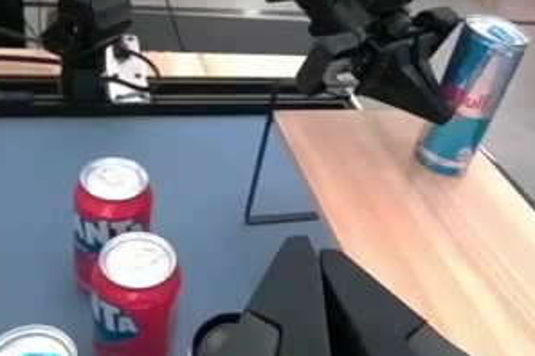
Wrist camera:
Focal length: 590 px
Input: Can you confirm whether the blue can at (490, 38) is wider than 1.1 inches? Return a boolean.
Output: True
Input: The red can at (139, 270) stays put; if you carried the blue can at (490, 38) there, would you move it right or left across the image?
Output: Left
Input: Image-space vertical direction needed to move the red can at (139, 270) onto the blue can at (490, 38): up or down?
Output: Up
